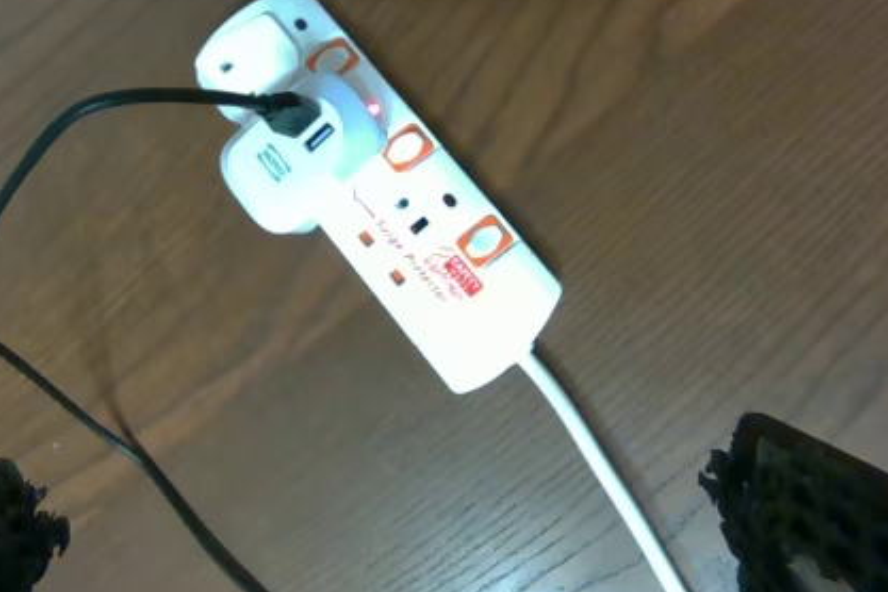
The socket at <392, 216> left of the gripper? no
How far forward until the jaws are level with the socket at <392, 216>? ~9 in
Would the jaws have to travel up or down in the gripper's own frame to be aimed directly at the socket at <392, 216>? down
